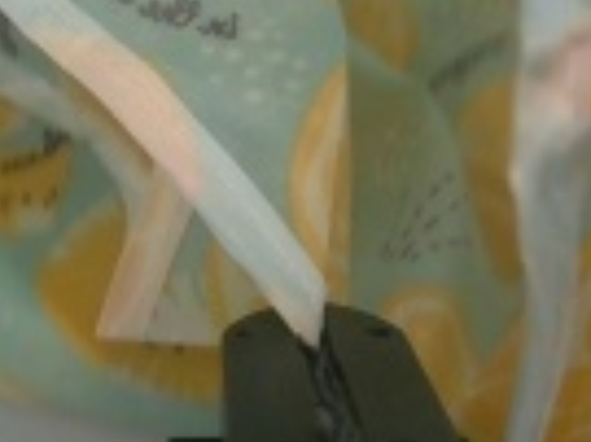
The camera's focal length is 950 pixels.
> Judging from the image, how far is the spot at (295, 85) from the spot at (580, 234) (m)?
0.04 meters.
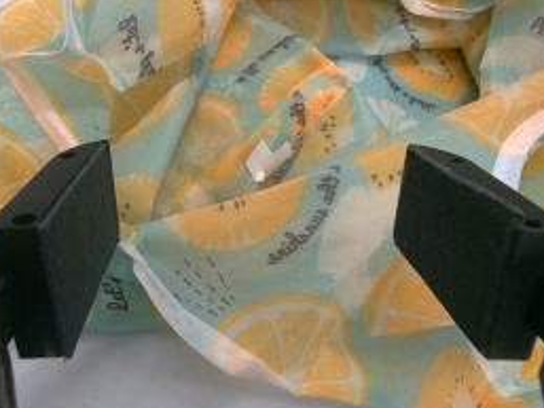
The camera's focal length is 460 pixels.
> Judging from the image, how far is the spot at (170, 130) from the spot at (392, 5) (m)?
0.14 meters.
